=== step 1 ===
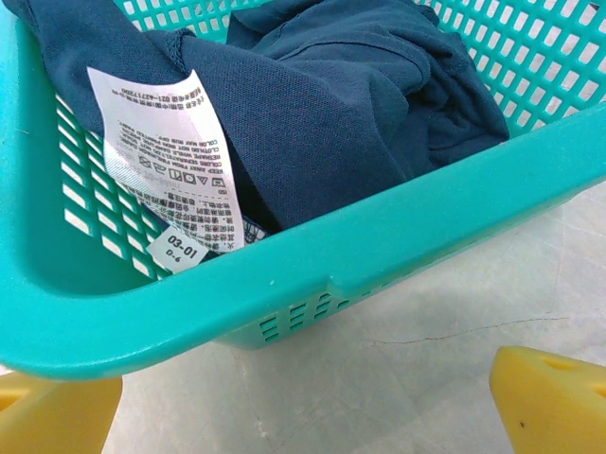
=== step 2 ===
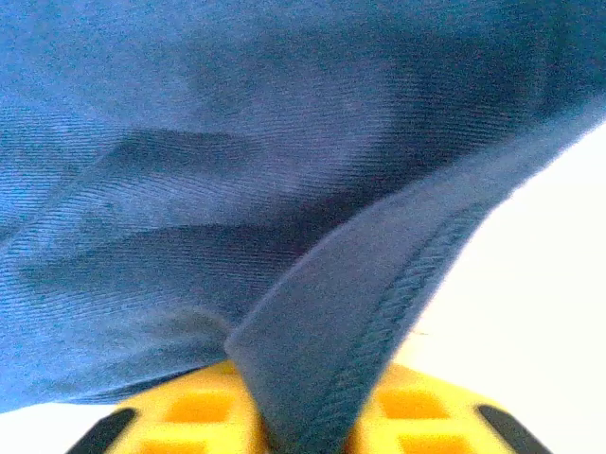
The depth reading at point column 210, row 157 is 0.088 meters.
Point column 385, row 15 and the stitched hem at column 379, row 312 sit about 0.062 meters from each other.
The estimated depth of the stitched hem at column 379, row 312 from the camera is 0.067 meters.
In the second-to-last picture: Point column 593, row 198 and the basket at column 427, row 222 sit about 0.180 meters from each other.
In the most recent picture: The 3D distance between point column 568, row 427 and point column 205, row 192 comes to 0.107 meters.
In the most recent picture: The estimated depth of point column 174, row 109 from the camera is 0.086 meters.
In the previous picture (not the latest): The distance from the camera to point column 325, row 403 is 0.145 meters.
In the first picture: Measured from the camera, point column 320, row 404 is 0.145 meters away.
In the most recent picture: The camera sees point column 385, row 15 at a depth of 0.078 meters.
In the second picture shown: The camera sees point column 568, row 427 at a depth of 0.093 meters.
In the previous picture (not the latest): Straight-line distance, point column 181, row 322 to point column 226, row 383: 0.102 meters.
